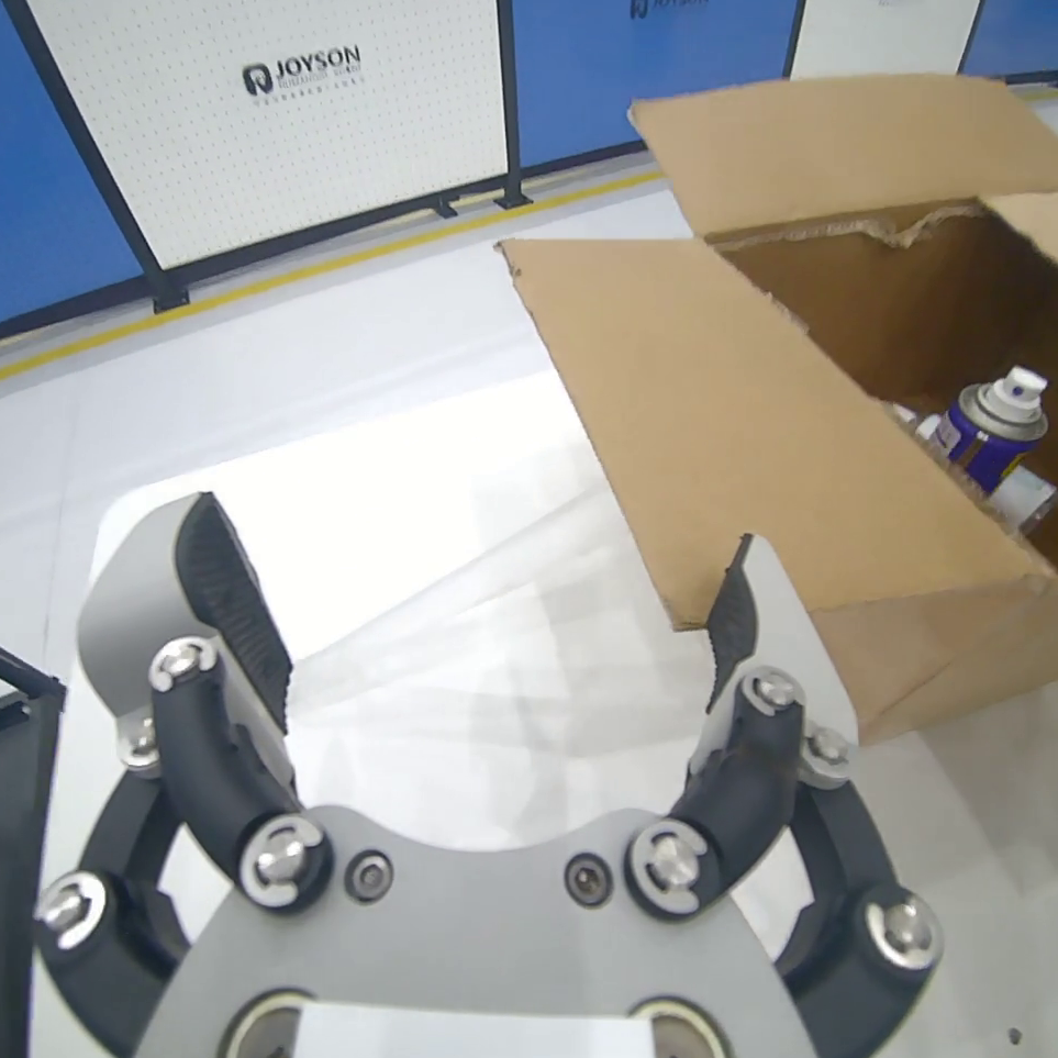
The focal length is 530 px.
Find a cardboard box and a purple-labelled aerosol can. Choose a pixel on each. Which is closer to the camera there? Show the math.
Cardboard box: pixel (899, 237), depth ≈ 30.4 cm
Purple-labelled aerosol can: pixel (987, 431), depth ≈ 26.5 cm
Comparison: 26.5 < 30.4
Closer to the camera: purple-labelled aerosol can
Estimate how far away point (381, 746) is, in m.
0.290
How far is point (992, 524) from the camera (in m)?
0.150
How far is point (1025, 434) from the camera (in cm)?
25.5
